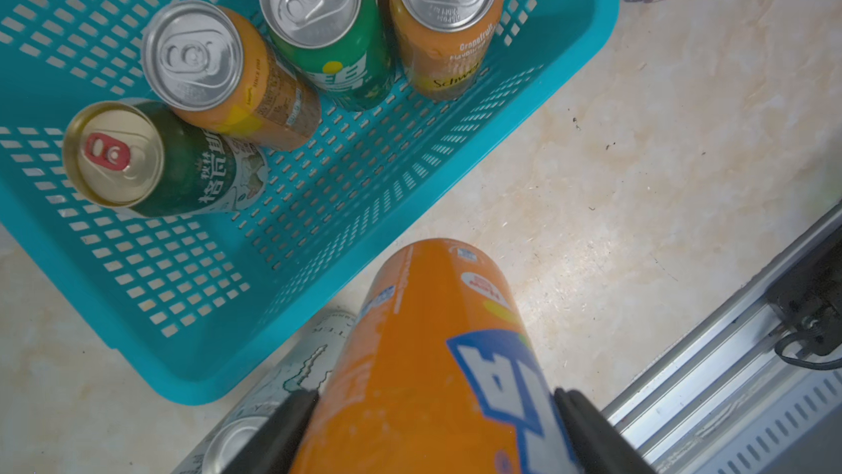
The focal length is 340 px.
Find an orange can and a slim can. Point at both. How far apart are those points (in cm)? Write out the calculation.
Orange can: at (215, 71), depth: about 17.4 cm
Slim can: at (148, 166), depth: about 18.0 cm
Gap across the image: about 6.0 cm
Depth gap = 18.0 - 17.4 = 0.6 cm
Total distance = sqrt(gap across the image^2 + depth gap^2) = sqrt(6.0^2 + 0.6^2) = 6.0 cm
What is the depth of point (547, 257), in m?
0.30
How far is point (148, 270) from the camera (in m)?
0.23
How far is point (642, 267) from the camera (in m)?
0.30
